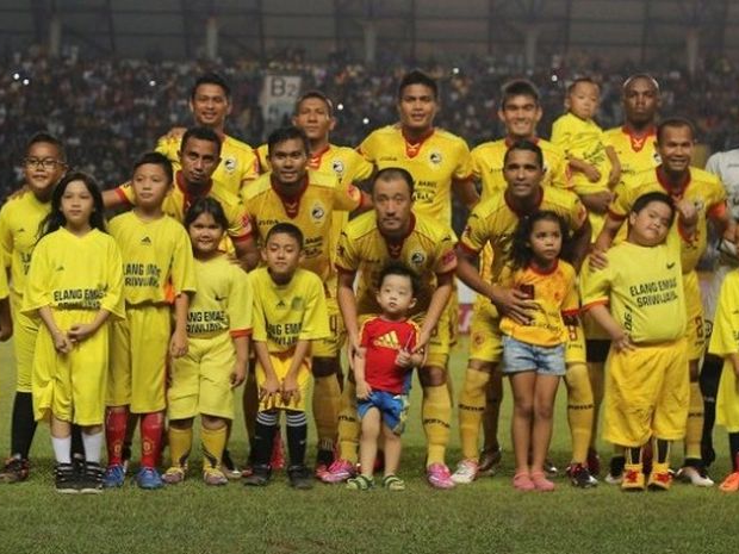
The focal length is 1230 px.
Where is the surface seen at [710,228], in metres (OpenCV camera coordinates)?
(2.55, -0.36, 9.14)

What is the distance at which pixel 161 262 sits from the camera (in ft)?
23.9

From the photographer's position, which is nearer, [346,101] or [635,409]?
[635,409]

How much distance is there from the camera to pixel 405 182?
23.9ft

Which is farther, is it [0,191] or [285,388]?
[0,191]

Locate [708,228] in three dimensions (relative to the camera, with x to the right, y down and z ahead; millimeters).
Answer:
(2416, -348, 8724)

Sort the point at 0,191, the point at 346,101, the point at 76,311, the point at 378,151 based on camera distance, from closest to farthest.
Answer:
the point at 76,311
the point at 378,151
the point at 0,191
the point at 346,101

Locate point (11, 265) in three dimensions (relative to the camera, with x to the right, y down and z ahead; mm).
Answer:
(-2268, -75, 7787)

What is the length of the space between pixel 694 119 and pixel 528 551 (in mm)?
32500

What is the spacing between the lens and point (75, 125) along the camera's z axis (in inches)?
1452

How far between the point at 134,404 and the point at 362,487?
145 centimetres

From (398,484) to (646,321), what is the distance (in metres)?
1.78

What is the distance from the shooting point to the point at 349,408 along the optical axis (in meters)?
7.69

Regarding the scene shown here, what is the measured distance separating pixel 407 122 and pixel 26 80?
32.6 metres

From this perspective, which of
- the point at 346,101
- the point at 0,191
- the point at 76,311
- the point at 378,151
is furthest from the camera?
the point at 346,101

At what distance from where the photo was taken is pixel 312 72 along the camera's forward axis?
127 feet

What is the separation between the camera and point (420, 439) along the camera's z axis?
1034 centimetres

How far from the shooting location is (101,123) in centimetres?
3700

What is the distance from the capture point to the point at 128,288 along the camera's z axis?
7293mm

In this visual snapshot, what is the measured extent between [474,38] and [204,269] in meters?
34.4

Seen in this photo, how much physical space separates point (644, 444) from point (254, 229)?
2769mm

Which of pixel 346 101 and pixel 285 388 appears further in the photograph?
pixel 346 101

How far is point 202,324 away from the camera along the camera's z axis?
7.40 meters
